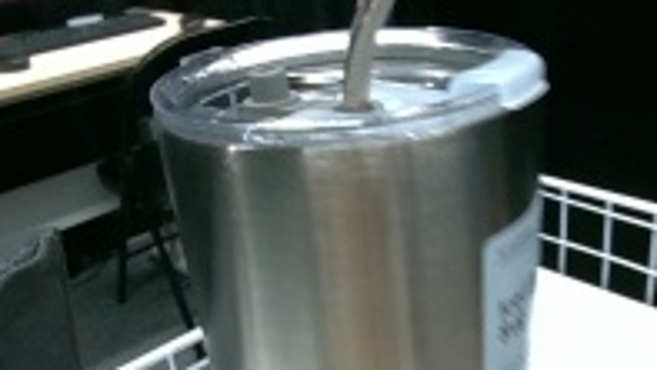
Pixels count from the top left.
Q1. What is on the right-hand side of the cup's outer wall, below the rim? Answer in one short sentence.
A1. A pale label with dark markings is on the right side of the cup.

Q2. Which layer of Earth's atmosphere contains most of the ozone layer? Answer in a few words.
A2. The stratosphere

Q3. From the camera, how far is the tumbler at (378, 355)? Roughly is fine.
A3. 14 cm

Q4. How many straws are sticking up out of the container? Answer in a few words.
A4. One straw

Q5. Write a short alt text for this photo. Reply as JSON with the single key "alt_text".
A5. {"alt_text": "A brushed metal cup with a clear lid and a straw, with white wire grid behind it and a dark room in the background."}

